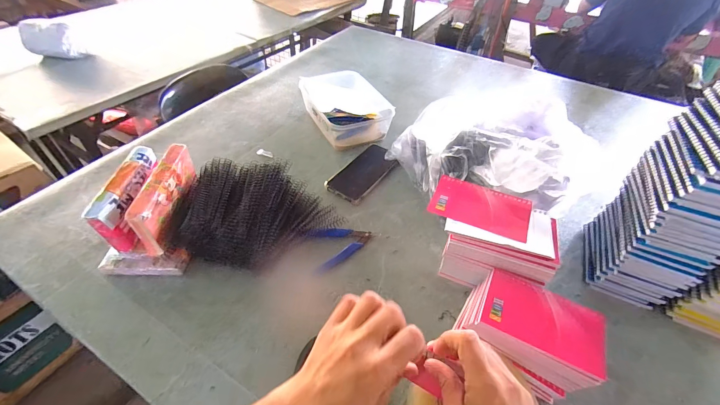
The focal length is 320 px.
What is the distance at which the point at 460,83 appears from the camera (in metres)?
1.010

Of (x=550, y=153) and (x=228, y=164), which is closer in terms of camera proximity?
(x=550, y=153)

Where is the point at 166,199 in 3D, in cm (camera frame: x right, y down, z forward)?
(-28.7, -0.5, 47.2)

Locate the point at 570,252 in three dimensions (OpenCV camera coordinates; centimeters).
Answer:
(34.8, 8.2, 52.7)

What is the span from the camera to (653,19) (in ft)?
4.362

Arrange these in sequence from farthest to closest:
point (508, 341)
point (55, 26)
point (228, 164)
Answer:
point (55, 26) > point (228, 164) > point (508, 341)

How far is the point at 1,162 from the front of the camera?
94.1 cm

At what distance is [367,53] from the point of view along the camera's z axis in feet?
3.773

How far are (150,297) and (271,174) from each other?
9.83 inches

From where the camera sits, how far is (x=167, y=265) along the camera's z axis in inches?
18.90

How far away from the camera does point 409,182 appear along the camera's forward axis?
64.1 centimetres

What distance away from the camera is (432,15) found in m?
2.489

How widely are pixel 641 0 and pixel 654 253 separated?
1.512 meters

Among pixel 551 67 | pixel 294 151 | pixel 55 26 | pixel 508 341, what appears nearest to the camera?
pixel 508 341

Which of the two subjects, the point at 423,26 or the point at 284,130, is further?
the point at 423,26

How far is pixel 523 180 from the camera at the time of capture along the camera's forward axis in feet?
1.680

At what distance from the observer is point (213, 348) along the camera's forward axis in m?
0.419

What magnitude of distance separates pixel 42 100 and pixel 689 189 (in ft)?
6.013

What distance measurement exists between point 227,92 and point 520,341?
0.895 metres

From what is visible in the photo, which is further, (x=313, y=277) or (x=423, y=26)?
(x=423, y=26)

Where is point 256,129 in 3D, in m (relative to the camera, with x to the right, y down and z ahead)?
(-0.251, -0.177, 0.773)

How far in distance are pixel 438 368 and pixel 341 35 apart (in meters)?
1.272

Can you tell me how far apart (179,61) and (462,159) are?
183.5 centimetres
